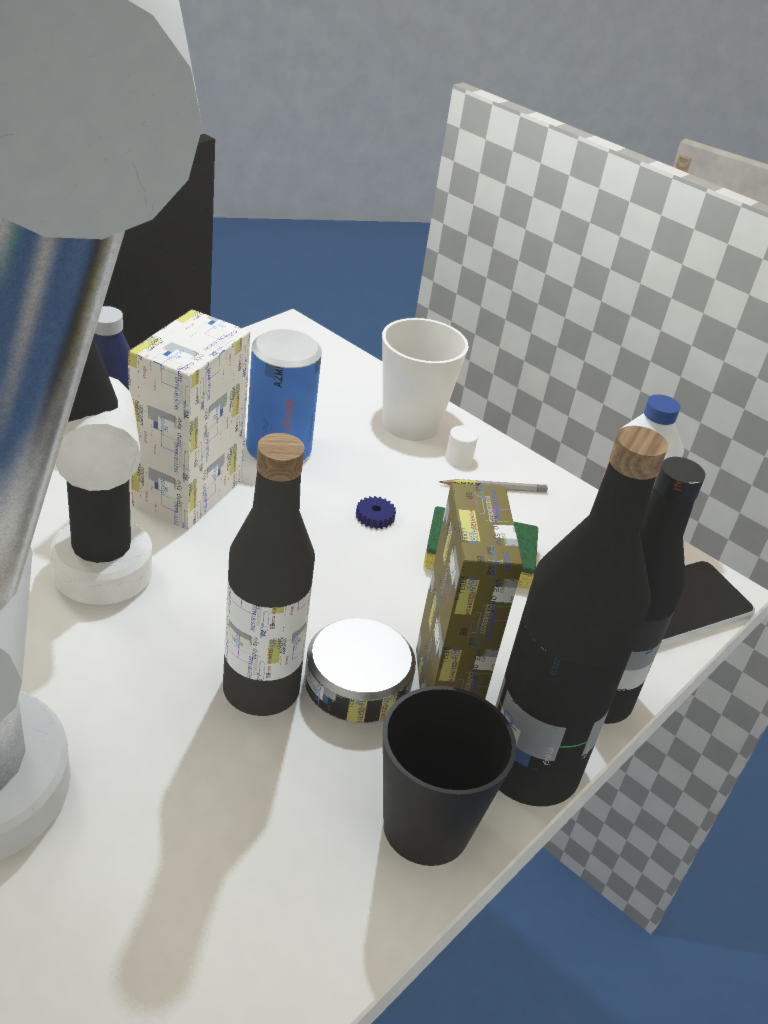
Between the cylinder at column 461, row 446 and the gear at column 375, row 512, what's the distance? (in centimeters) Leave out the unit.

13.1

Is the gear at column 375, row 512 less than 200 centimetres from the camera?

yes

Along the viewing direction, how far away is the cylinder at column 461, row 446? (in centimeters) Leave out the unit.

106.9

Tell me whether the can at column 358, row 669 is closer to the camera than the spot at column 411, row 325.

yes

Depth of the spot at column 455, row 445 from the viewer? (in centimeters) Leave out the unit.

107.1

Estimate the camera's range to the box at column 469, row 590. (in centimeters) Leave out the unit.

72.1

Estimate depth: the spot at column 674, row 630. (in centimeters) Leave out the unit.

92.5

